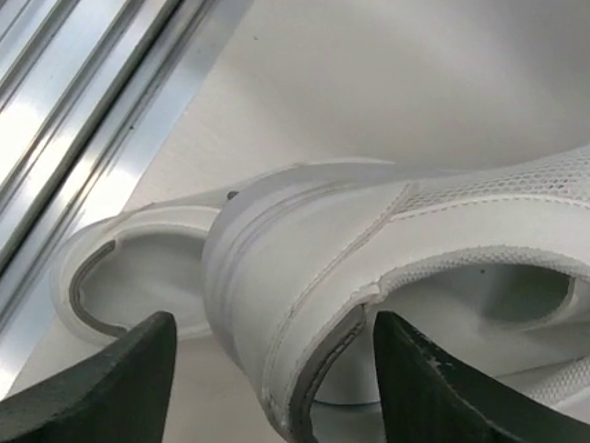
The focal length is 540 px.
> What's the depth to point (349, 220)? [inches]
5.5 inches
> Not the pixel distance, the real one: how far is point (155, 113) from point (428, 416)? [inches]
10.8 inches
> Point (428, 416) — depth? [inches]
3.6 inches
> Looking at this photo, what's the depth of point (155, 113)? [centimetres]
32.4 centimetres
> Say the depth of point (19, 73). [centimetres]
30.1 centimetres
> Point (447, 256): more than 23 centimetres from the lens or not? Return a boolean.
false
